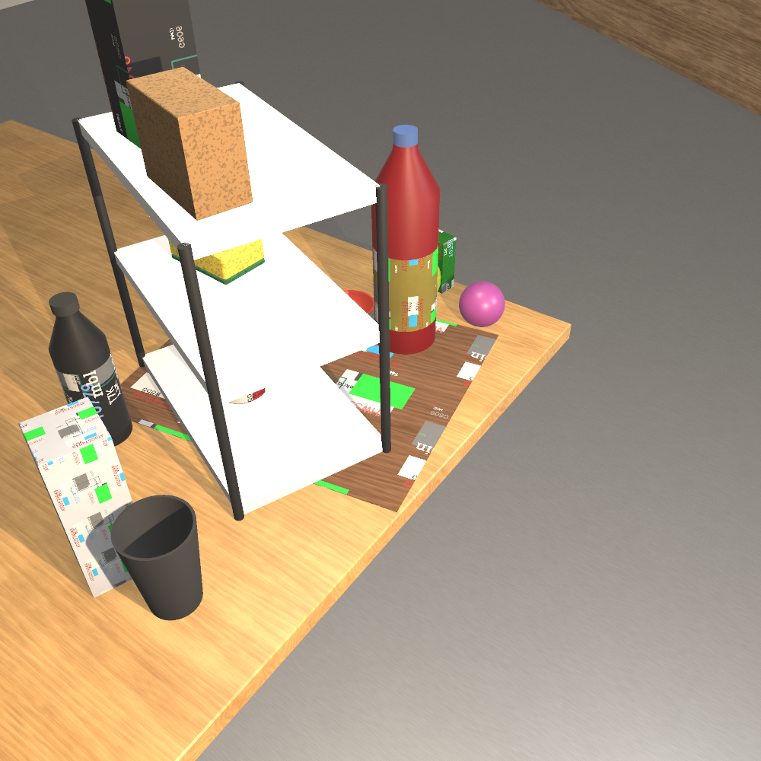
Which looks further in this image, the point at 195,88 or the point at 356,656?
the point at 356,656

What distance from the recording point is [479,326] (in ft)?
3.795

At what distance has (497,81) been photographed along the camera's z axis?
12.819ft

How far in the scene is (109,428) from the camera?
0.981 meters

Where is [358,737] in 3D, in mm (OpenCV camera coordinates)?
(-39, 643, 1442)

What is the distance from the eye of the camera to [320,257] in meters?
1.335

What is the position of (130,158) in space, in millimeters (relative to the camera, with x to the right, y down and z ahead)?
(-255, -226, 815)

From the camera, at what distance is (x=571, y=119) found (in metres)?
3.531

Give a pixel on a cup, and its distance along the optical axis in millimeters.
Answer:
(156, 536), 811 millimeters

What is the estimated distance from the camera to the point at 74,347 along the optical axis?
0.902m

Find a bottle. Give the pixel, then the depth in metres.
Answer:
(409, 244), 1.016 metres

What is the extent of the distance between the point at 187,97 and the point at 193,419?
443 mm

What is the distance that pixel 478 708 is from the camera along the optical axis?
1.479 meters

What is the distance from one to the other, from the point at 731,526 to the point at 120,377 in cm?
137.6

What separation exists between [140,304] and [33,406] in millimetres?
250

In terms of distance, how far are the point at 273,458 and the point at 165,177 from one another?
0.363 metres

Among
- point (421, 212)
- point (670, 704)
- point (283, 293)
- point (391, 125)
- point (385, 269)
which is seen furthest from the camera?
point (391, 125)

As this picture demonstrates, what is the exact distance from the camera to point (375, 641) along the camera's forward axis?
1589 millimetres
